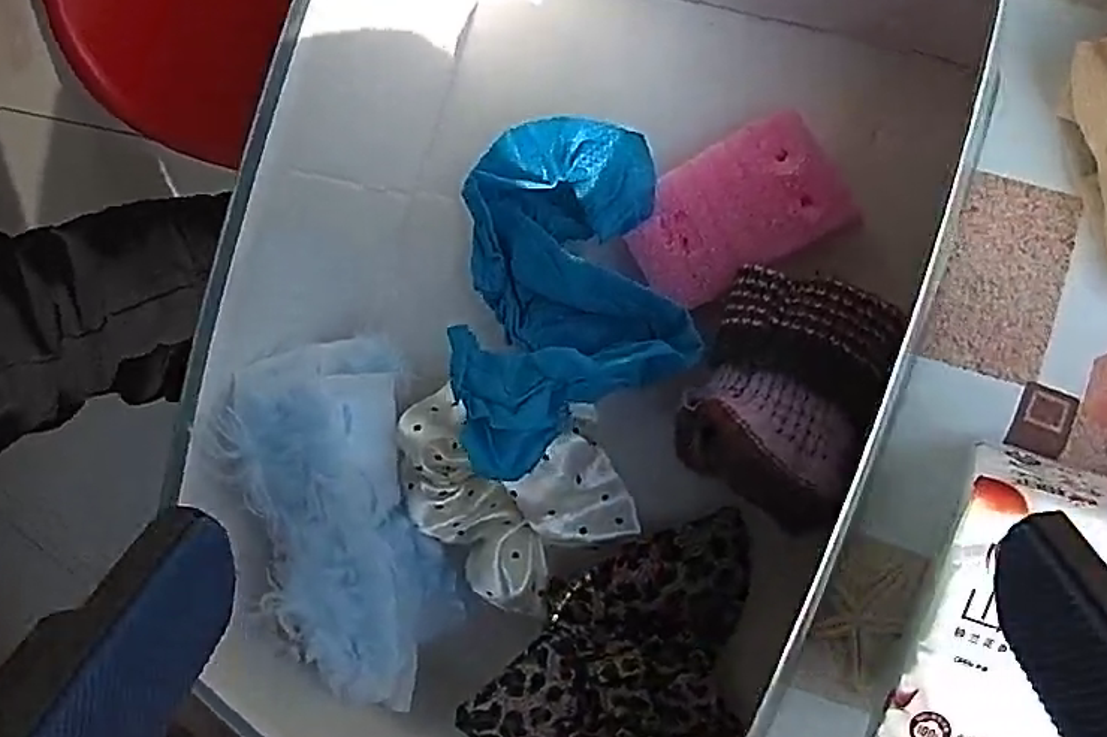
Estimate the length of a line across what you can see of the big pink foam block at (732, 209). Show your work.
Actual size ≈ 7.0 cm
Opposite edges: (636, 261), (828, 159)
Size in the image = sqrt((828 - 636)^2 + (261 - 159)^2) = 217 px
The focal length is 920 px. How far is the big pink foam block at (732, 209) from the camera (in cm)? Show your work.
Distance = focal length * actual size / size in the image = 920 * 7.0 / 217 = 29.7 cm
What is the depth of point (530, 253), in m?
0.306
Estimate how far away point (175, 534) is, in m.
0.096
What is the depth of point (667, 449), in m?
0.312
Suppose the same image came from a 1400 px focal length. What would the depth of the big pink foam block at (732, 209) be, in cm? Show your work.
Distance = focal length * actual size / size in the image = 1400 * 7.0 / 217 = 45.2 cm
